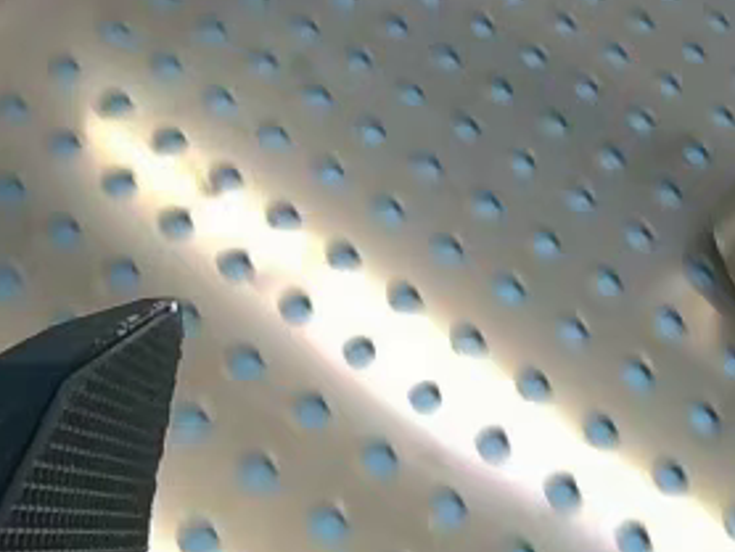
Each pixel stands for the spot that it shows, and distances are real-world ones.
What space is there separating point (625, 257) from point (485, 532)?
77 millimetres

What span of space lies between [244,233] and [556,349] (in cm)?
7.3

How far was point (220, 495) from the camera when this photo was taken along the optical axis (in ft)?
0.657

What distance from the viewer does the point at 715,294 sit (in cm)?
24.1

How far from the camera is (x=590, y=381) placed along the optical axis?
0.736ft

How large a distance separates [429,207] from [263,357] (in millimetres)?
55

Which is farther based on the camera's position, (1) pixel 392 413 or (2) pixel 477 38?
(2) pixel 477 38

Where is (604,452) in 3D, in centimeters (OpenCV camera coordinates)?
(4.9, 3.6, 21.6)

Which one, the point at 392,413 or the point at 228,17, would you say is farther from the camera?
the point at 228,17

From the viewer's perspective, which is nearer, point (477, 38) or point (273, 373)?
point (273, 373)

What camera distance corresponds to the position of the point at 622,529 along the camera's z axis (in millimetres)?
209

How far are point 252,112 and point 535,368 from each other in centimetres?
9.1

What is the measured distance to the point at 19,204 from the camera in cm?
22.8

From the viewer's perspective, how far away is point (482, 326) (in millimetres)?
228

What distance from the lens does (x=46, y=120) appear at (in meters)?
0.240

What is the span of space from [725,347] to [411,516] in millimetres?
84

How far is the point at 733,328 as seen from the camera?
0.237 metres

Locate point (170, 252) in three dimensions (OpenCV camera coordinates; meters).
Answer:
(-0.042, -0.005, 0.227)

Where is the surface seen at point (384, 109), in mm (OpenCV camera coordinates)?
(4, -41, 257)

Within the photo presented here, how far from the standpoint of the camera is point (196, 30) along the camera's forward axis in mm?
262
